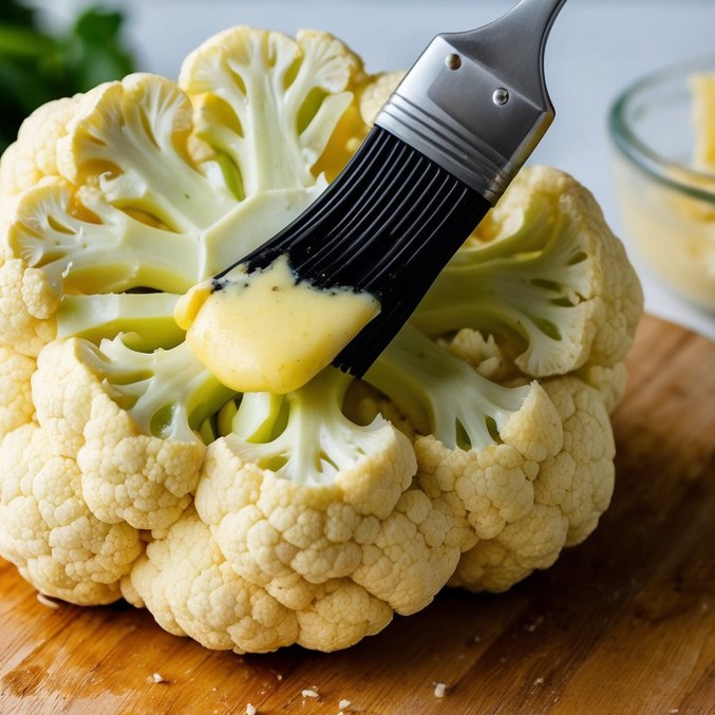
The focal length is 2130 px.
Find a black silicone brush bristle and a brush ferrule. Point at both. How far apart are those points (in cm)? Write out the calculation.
Black silicone brush bristle: pixel (379, 236), depth ≈ 54.9 cm
Brush ferrule: pixel (466, 118), depth ≈ 54.2 cm
Offset in the image plane ≈ 3.7 cm
Depth offset = 54.9 - 54.2 = 0.7 cm
Distance = √(offset in the image plane² + depth offset²) = √(3.7² + 0.7²) = 3.8 cm
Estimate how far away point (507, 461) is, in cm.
54.5
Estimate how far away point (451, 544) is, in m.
0.55
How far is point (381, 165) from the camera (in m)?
0.55
